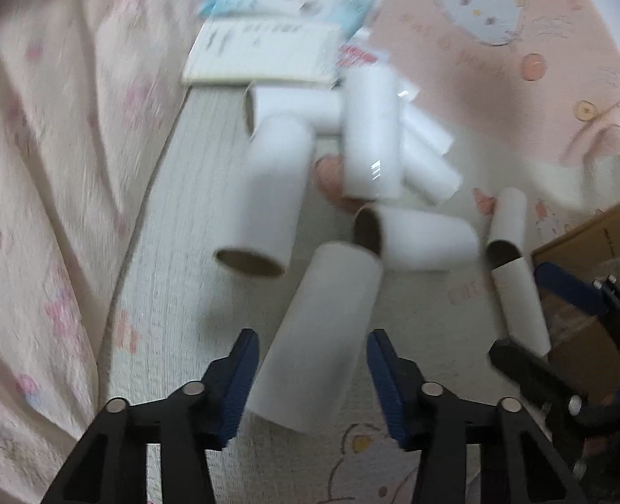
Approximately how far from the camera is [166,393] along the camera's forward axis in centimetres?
12.8

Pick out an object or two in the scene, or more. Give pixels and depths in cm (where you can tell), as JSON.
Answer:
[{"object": "brown cardboard box", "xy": [609, 244]}, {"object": "flat white card", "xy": [259, 55], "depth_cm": 19.3}, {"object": "white paper tube", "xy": [317, 334], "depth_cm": 12.8}]

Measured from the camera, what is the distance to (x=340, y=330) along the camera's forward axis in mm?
130

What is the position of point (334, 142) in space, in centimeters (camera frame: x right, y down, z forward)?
(2.1, -9.7, 23.3)

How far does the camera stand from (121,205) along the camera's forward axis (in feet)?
0.425

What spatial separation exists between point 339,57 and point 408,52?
16.8 cm

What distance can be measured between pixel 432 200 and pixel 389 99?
97 mm

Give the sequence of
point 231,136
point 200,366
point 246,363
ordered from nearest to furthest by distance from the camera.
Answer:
point 246,363, point 200,366, point 231,136

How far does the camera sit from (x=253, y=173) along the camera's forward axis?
15.5 centimetres

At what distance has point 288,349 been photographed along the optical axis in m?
0.126

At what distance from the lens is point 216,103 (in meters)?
0.210

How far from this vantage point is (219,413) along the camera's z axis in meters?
0.067

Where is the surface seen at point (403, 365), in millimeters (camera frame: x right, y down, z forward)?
(32, 39, 86)

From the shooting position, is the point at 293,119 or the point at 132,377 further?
the point at 293,119

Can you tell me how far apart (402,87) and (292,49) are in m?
0.119

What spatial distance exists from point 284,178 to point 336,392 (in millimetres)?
121

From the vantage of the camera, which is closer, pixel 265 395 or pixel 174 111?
pixel 265 395

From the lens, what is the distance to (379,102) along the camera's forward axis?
168 mm
